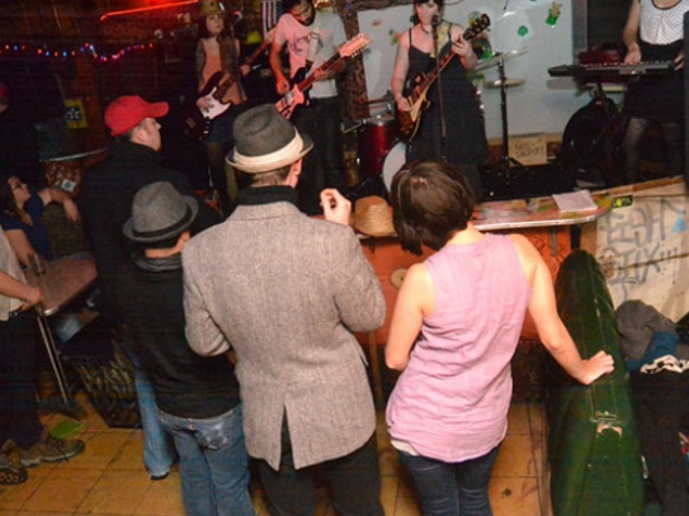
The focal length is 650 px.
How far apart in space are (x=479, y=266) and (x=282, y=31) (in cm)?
414

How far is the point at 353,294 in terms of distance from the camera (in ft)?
6.09

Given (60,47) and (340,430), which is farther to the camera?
(60,47)

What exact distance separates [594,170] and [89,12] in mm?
5697

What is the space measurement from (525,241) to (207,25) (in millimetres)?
4513

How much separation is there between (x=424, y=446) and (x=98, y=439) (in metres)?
2.43

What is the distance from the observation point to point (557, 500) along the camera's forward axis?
222cm

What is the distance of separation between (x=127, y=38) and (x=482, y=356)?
6.87m

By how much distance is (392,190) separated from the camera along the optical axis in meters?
2.00

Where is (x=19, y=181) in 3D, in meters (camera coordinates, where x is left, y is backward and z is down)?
(1.98, -3.96, -0.47)

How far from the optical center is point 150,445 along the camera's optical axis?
3318 millimetres

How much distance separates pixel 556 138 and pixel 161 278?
5391 millimetres

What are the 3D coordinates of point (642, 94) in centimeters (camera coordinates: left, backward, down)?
(-211, -459, -116)

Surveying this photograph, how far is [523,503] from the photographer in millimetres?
2907

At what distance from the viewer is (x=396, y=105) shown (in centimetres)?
481

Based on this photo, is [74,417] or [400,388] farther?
[74,417]

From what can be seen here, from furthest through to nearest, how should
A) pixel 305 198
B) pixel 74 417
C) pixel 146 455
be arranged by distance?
pixel 305 198, pixel 74 417, pixel 146 455

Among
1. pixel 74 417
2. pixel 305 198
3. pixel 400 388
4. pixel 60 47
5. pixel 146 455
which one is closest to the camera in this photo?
pixel 400 388

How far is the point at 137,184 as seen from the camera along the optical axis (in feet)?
9.31

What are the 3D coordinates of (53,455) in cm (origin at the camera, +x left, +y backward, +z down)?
(161, -360, 109)

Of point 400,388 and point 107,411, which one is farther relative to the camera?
point 107,411

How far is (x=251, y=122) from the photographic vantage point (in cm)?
197

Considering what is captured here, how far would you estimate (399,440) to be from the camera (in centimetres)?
212
